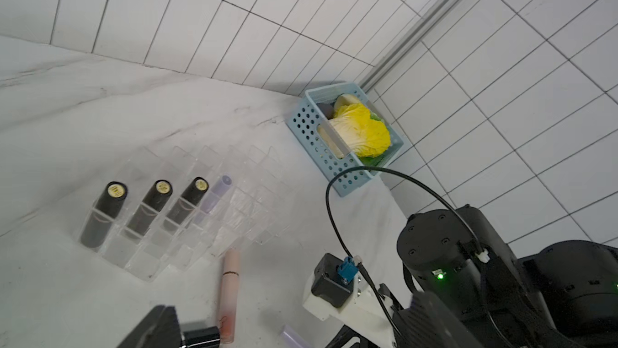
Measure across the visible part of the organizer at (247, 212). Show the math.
Actual size ≈ 13.3 cm
Edges: (165, 156), (199, 257)
Size in the image = √((199 - 165)² + (257 - 156)²) = 107 px
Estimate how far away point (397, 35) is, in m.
0.794
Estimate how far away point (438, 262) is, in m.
0.224
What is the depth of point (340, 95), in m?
0.807
